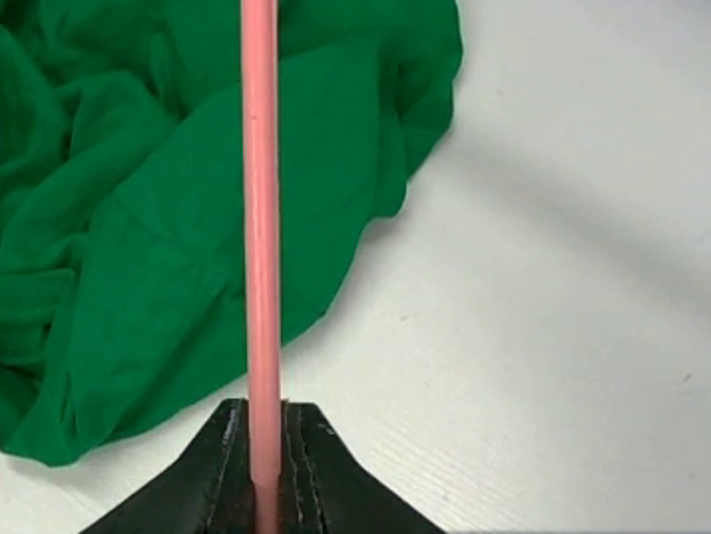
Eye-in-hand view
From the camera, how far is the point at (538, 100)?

Approx. 0.462 metres

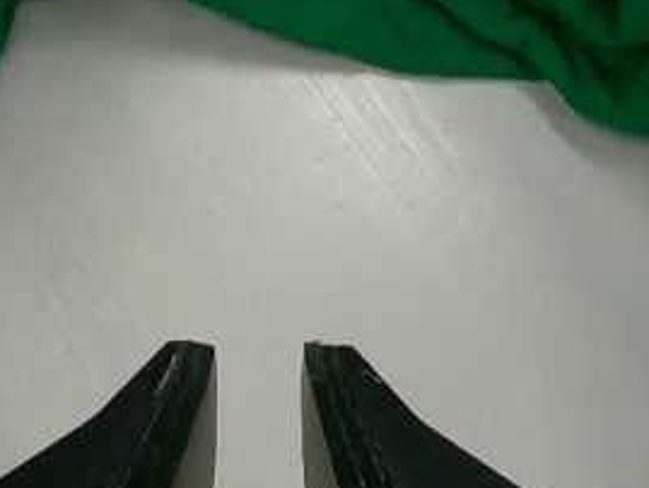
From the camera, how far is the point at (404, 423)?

Approx. 0.107 metres

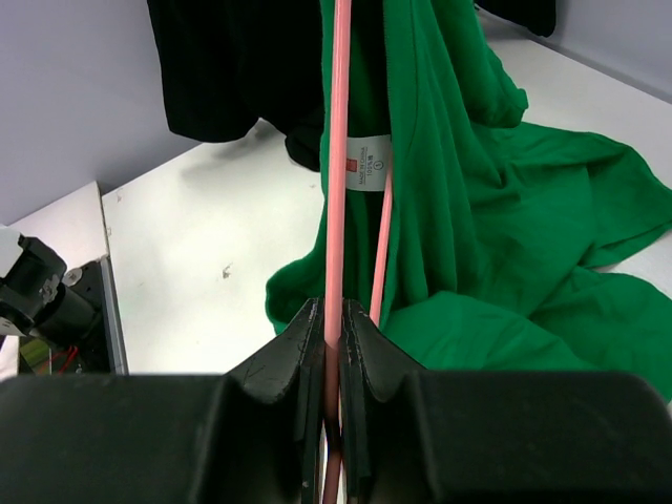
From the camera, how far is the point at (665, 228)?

Approx. 0.394 metres

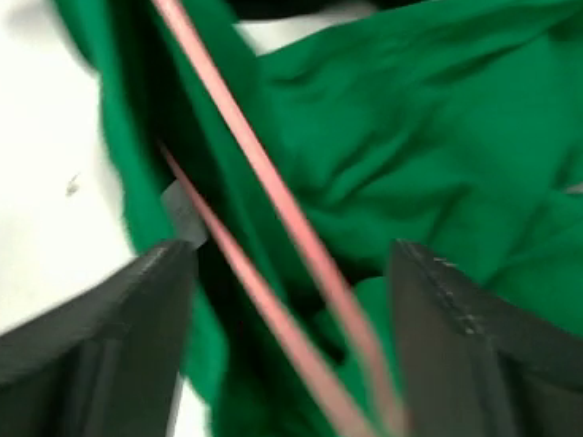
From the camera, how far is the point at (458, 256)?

Approx. 0.372 metres

